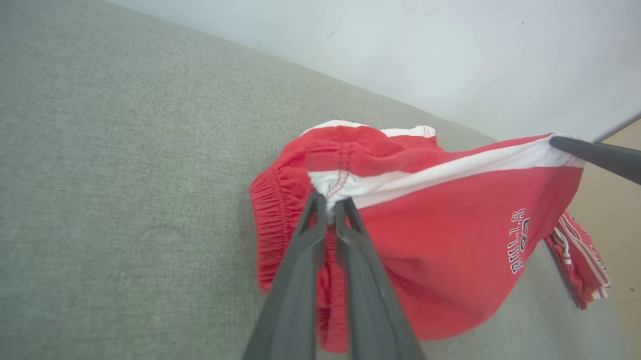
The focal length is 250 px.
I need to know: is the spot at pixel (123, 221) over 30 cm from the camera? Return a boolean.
False
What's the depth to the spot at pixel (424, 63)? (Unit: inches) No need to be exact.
About 22 in from the camera.
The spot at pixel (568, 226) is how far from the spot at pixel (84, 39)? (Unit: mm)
Approximately 617 mm.
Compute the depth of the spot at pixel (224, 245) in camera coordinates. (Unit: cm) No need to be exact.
15 cm or so.
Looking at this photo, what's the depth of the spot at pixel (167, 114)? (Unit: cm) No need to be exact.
Around 18 cm.
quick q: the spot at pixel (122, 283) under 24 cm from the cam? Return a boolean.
True
